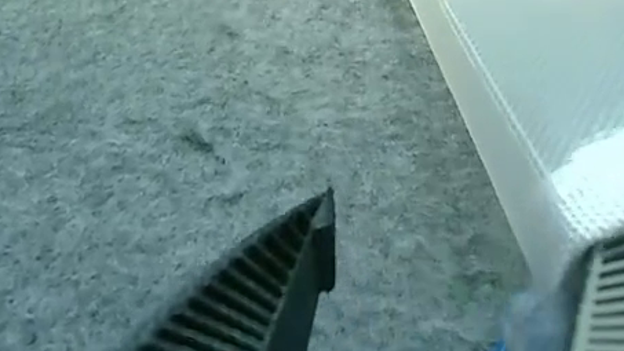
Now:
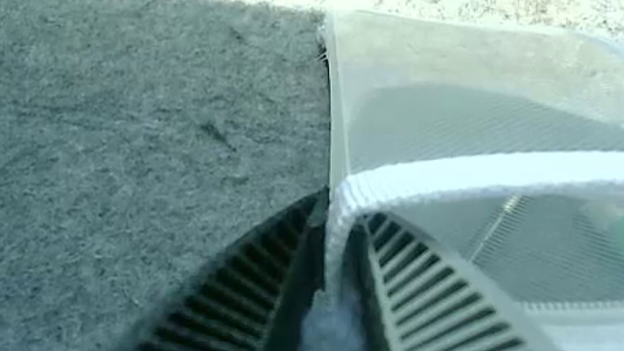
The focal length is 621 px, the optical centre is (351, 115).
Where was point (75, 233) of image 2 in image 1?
[2, 282]
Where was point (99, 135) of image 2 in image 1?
[49, 157]
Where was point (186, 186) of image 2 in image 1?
[158, 211]
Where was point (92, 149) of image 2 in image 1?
[38, 174]
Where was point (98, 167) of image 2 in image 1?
[43, 196]
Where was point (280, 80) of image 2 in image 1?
[283, 75]
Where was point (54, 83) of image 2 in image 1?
[0, 101]
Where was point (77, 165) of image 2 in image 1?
[16, 196]
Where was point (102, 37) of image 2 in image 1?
[64, 46]
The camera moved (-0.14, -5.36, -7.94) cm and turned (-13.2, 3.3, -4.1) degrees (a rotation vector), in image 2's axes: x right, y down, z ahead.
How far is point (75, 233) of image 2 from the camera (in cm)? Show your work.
In image 1: (2, 282)
Lens distortion: small
Without the rotation = (2, 282) rotated by (13.2, -3.3, 4.1) degrees = (-41, 112)
Disparity in y = 112 - 233 = -121 px
Pixels from centre = 112 - 115 = -3 px
Depth = (focal length * move down - pixels from centre * move ahead) / disparity = (621 * (-5.36) - (-3) * (-7.94)) / (-121) = (-3328.56 - 23.82) / (-121) = -3352.38 / (-121) = 27.7 cm
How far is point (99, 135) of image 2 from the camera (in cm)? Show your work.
In image 1: (49, 157)
Lens distortion: small
Without the rotation = (49, 157) rotated by (13.2, -3.3, 4.1) degrees = (1, -12)
Disparity in y = -12 - 135 = -147 px
Pixels from centre = -12 - 115 = -127 px
Depth = (focal length * move down - pixels from centre * move ahead) / disparity = (621 * (-5.36) - (-127) * (-7.94)) / (-147) = (-3328.56 - 1008.38) / (-147) = -4336.94 / (-147) = 29.5 cm
